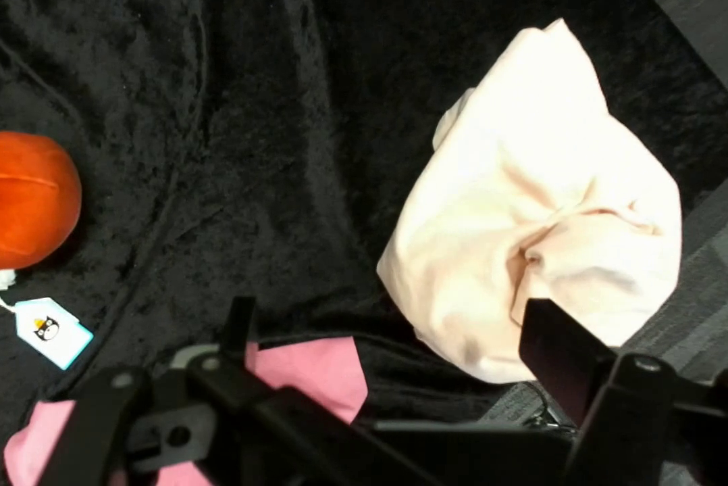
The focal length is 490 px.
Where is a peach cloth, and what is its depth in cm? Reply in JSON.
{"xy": [539, 195], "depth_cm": 30.2}
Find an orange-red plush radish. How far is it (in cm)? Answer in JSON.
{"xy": [9, 201], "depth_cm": 26.6}
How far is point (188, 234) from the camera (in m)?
0.340
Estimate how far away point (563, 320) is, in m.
0.139
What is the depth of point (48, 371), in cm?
34.0
